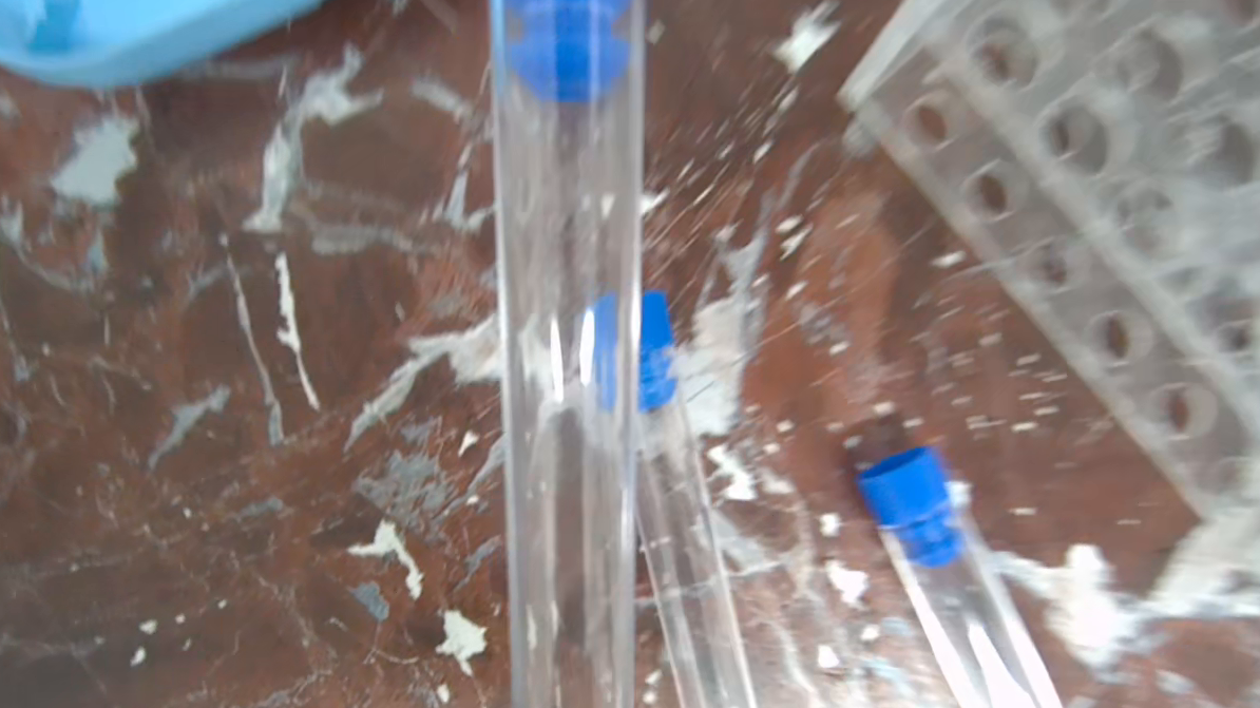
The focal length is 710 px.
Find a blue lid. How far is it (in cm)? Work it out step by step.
Position in the image: (904, 488)
Edge pixels: (893, 456), (937, 566)
Size in the image = sqrt((937 - 893)^2 + (566 - 456)^2) = 118 px
Real size ≈ 2.2 cm
Distance = focal length * real size / size in the image = 710 * 2.2 / 118 = 13.2 cm
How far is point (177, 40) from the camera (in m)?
0.146
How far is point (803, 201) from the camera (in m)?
0.156
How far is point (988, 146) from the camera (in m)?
0.154
